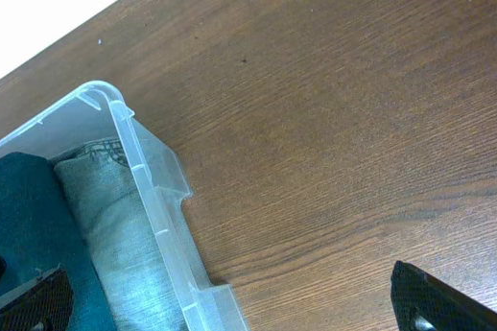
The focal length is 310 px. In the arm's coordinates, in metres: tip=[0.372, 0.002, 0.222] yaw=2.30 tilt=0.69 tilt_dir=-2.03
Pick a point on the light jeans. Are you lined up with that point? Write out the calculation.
Light jeans: at (110, 254)
Going straight down, the gripper lands at: (287, 252)
Offset right in the image ≈ -0.151 m
Offset up in the image ≈ -0.003 m
Image right, in the arm's axes = (cos(yaw), sin(yaw)) = (cos(2.30), sin(2.30)) = (-0.666, 0.746)
Image up, in the arm's axes = (-sin(yaw), cos(yaw)) = (-0.746, -0.666)
Move = offset right * image right + offset up * image up = -0.151 * (-0.666, 0.746) + (-0.003) * (-0.746, -0.666) = (0.103, -0.111) m
Target = tip + move = (0.372, 0.002) + (0.103, -0.111) = (0.475, -0.109) m
Length of the move = sqrt(0.103^2 + (-0.111)^2) = 0.151 m
Lined up (within 0.02 m)? 0.151 >= 0.02, so no
